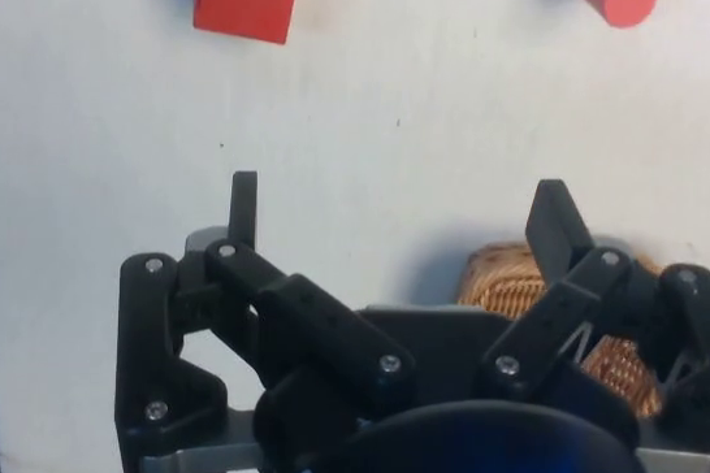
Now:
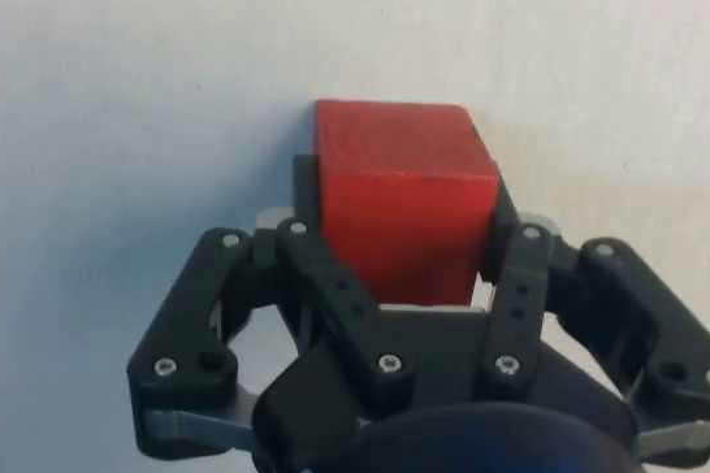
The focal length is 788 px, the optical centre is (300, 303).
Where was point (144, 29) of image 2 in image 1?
out of view
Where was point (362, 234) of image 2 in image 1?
out of view
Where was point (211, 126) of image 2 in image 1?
out of view
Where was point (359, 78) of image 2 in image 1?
out of view
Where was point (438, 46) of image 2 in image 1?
out of view
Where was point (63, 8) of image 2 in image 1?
out of view
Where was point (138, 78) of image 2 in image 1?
out of view
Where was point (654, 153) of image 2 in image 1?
out of view
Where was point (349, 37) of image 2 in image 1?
out of view
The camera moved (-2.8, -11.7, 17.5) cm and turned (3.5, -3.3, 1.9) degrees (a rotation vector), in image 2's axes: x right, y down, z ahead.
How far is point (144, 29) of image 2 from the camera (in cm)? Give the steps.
Match in image 1: out of view, so can't triangulate
Depth by eye ≈ 24.0 cm
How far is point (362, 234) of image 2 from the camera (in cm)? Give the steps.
Match in image 1: out of view, so can't triangulate
Depth by eye ≈ 20.7 cm
